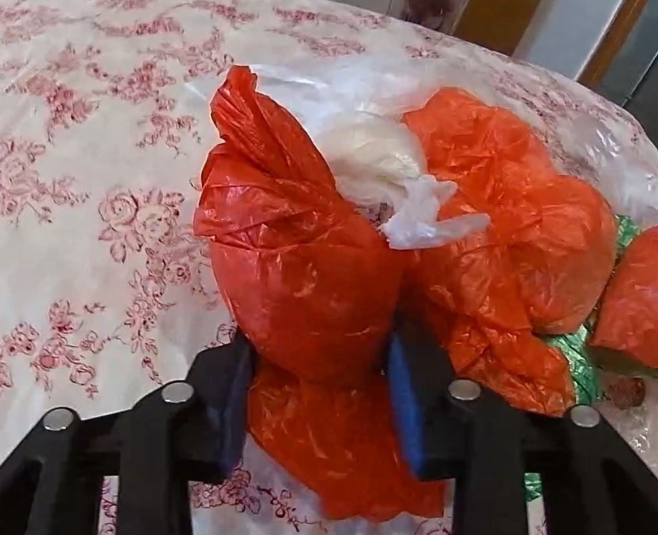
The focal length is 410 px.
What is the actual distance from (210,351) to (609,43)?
1.008 m

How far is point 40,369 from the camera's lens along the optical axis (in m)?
0.106

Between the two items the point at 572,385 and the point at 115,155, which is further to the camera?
the point at 115,155

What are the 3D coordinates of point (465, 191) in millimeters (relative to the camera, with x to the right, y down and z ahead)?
(51, -27, 144)

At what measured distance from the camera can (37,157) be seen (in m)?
0.146

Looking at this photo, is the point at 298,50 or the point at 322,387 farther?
the point at 298,50

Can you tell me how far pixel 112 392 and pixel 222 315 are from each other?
1.82 inches

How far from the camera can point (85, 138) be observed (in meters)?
0.160

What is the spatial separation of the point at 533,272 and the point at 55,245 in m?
0.173

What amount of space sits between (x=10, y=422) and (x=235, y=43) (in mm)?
247

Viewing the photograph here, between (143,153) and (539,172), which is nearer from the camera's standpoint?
(539,172)

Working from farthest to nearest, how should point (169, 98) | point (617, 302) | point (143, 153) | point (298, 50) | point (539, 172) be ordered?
point (298, 50), point (169, 98), point (143, 153), point (539, 172), point (617, 302)

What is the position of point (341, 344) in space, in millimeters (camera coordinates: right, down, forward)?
(3, 19, 100)

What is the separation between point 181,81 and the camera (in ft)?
0.654

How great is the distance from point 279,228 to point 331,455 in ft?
0.201

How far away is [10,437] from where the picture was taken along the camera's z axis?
0.296ft

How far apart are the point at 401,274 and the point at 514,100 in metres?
0.269

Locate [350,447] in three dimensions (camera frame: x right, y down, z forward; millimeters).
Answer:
(6, 49, 102)

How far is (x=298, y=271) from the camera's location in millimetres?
93

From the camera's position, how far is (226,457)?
70 millimetres

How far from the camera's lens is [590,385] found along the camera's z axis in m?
0.123

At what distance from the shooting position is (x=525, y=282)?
0.129 m

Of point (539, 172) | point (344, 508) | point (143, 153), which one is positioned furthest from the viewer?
point (143, 153)
